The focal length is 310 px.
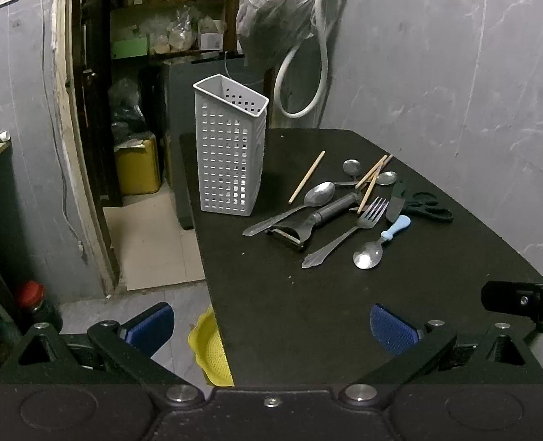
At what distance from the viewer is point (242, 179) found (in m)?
0.380

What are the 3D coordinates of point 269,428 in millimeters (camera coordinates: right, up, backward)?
(0, -38, -47)

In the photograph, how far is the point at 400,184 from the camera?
0.523 meters

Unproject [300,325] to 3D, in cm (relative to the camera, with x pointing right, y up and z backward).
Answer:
(2.6, -9.6, -26.8)

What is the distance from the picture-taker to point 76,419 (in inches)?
1.62

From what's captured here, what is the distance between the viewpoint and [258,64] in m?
0.825

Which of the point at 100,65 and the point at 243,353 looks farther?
the point at 100,65

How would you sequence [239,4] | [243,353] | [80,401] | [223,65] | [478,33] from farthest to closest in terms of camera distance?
[239,4]
[223,65]
[478,33]
[243,353]
[80,401]

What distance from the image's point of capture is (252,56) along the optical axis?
802mm

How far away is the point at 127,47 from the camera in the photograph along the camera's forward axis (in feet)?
5.201

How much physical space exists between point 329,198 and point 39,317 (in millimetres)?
1124

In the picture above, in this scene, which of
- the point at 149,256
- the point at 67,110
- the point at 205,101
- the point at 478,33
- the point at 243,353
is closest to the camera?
the point at 243,353

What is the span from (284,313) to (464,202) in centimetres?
43.7

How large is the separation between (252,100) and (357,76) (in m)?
0.484

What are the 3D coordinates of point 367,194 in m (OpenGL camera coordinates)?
(0.153, 0.043, -0.469)

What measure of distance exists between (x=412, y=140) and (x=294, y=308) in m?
0.512

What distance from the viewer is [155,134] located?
5.762 ft

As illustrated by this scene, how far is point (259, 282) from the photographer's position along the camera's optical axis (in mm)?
312

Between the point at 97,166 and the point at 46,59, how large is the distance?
1.052 metres

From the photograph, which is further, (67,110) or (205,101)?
(67,110)

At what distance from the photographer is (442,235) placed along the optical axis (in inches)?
16.19

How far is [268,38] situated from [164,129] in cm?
94.3

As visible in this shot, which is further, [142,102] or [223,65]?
[142,102]
